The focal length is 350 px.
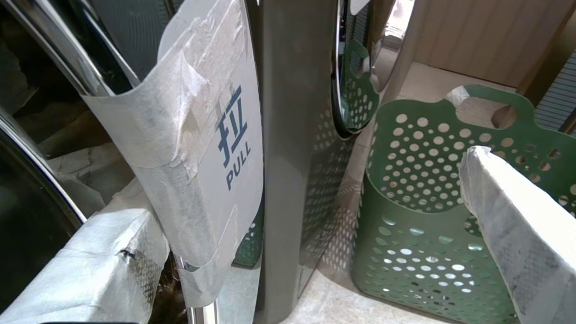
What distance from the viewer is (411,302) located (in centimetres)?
47.7

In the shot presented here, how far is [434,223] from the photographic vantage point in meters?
0.384

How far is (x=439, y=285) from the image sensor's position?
43.2cm

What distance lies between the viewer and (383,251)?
43.0 cm
